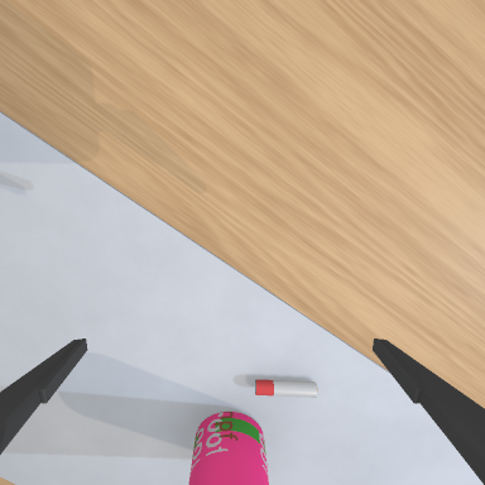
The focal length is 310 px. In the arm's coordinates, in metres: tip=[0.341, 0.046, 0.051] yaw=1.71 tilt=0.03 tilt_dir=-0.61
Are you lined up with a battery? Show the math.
Battery: pixel (286, 388)
Spot straight below the gripper: (232, 257)
Offset right in the image ~ 0.038 m
Offset up in the image ~ -0.093 m
Image right, in the arm's axes = (cos(yaw), sin(yaw)) = (cos(1.71), sin(1.71)) = (-0.139, 0.990)
Image up, in the arm's axes = (-sin(yaw), cos(yaw)) = (-0.990, -0.139)
Move = offset right * image right + offset up * image up = 0.038 * (-0.139, 0.990) + (-0.093) * (-0.990, -0.139) = (0.087, 0.051) m
Goal = tip + move = (0.341, 0.046) + (0.087, 0.051) = (0.428, 0.097) m
Distance to move = sqrt(0.087**2 + 0.051**2) = 0.101 m
Lined up (within 0.02 m)? 0.101 >= 0.02, so no
